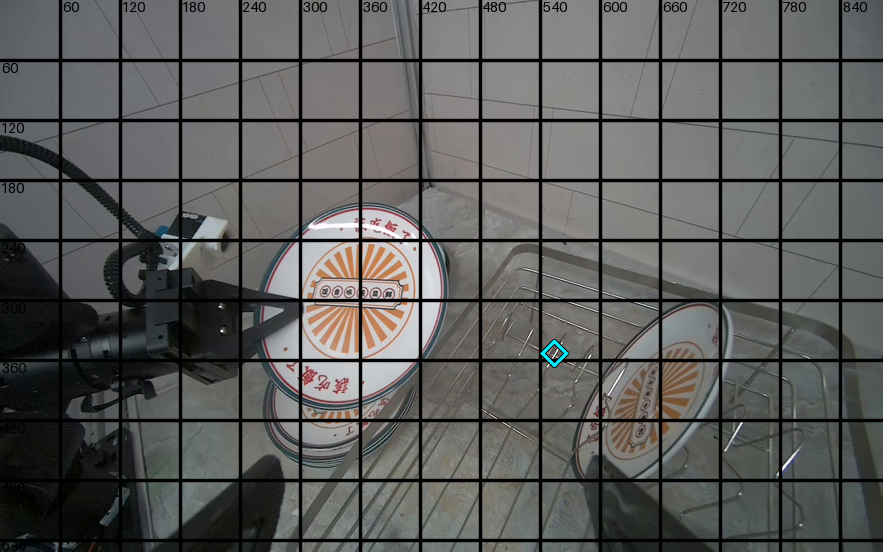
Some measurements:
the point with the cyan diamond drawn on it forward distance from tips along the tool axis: 27.4 centimeters.
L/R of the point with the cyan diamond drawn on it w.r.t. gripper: Right.
